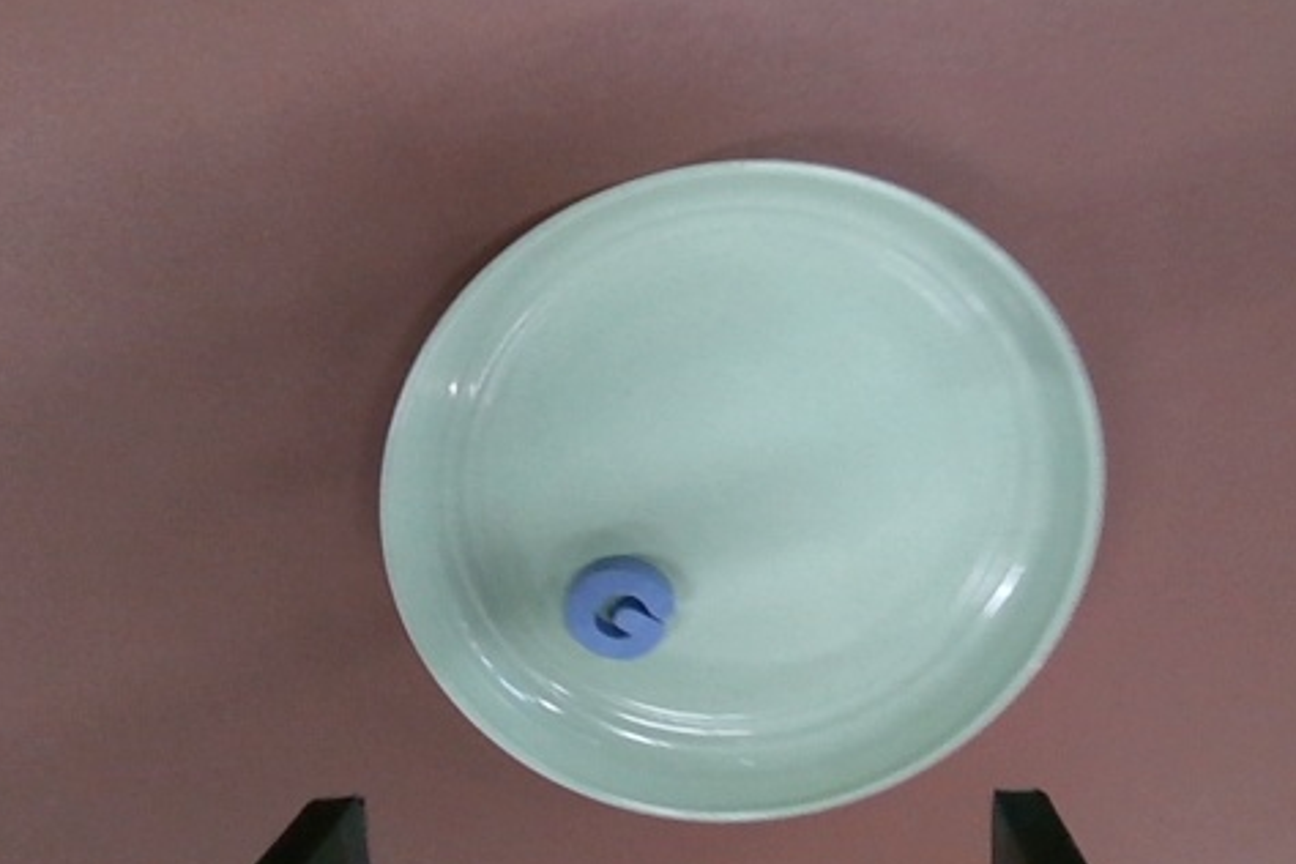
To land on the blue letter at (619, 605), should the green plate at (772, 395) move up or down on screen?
down
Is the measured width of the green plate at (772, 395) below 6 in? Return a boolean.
false
